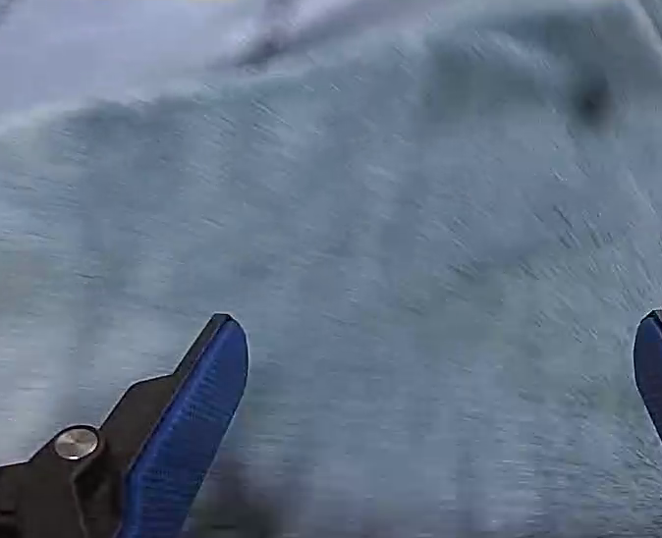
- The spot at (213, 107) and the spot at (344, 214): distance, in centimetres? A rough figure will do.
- Around 6cm.
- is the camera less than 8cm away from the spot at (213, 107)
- no
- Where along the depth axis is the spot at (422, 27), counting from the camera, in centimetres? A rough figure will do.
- That's 19cm.
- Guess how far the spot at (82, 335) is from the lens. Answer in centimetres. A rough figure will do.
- Somewhere near 16cm.
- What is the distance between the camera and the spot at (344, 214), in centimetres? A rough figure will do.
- Around 16cm.
